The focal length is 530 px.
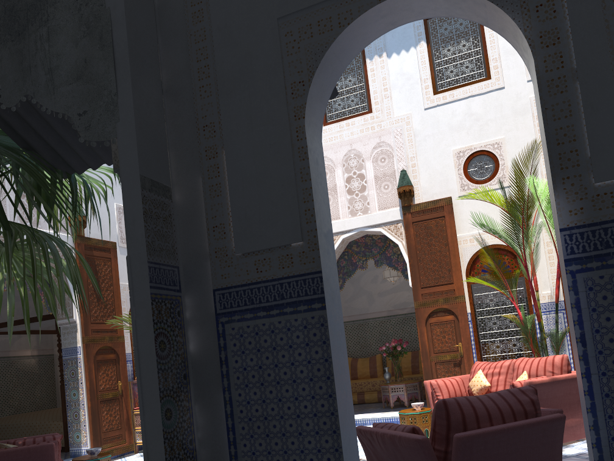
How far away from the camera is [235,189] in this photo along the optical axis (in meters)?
1.92

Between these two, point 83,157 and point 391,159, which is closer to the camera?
point 83,157

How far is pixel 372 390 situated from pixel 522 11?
6.85 meters

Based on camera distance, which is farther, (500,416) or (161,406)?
(500,416)

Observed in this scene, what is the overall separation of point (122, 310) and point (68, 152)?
376 cm

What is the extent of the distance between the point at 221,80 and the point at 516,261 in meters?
4.75

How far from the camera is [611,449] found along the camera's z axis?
135 centimetres

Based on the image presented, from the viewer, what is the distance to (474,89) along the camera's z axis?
21.0 ft

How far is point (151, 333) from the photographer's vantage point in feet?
5.33

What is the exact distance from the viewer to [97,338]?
5877 mm

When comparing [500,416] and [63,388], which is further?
[63,388]

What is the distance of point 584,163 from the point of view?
151 centimetres

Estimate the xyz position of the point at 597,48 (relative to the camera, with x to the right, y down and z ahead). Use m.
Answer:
(0.79, -0.49, 1.55)

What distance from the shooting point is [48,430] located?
6.27m

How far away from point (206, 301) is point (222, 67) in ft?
2.75

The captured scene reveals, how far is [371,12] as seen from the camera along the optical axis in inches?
66.7

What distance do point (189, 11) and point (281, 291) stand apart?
111 centimetres

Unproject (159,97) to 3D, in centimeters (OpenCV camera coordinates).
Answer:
(-55, -49, 209)

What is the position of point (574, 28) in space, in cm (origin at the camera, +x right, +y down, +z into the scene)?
(74, -55, 159)

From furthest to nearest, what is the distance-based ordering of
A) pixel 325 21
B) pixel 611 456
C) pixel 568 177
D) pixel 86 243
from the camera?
pixel 86 243 → pixel 325 21 → pixel 568 177 → pixel 611 456

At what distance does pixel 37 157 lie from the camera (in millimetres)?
3170

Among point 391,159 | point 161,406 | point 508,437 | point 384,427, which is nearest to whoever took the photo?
point 161,406

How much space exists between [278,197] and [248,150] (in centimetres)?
21
